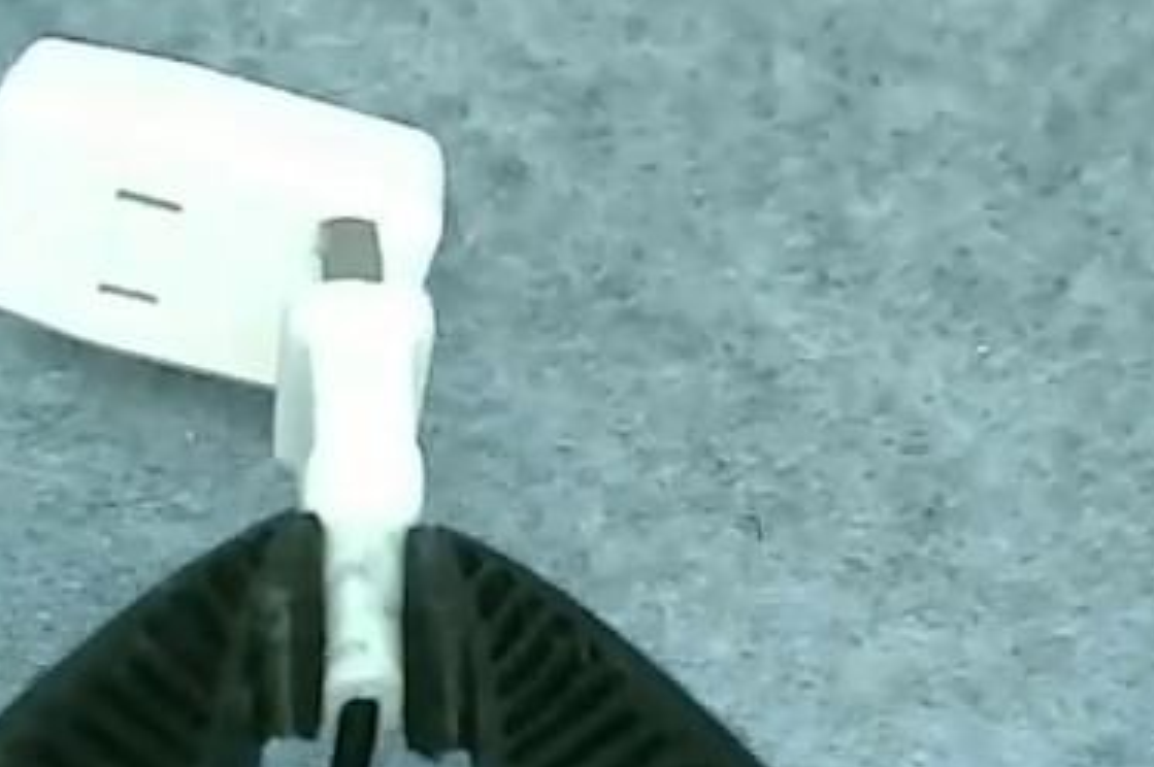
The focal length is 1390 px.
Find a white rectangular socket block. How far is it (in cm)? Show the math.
Pixel: (146, 193)
Endpoints: (133, 354), (213, 68)
Size in the image = √((213 - 133)² + (354 - 68)²) = 297 px
Physical size ≈ 3.3 cm
Depth = focal length × physical size / size in the image = 1390 × 3.3 / 297 = 15.4 cm
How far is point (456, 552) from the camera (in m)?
0.126
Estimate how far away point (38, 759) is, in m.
0.093
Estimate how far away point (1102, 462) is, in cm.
19.1
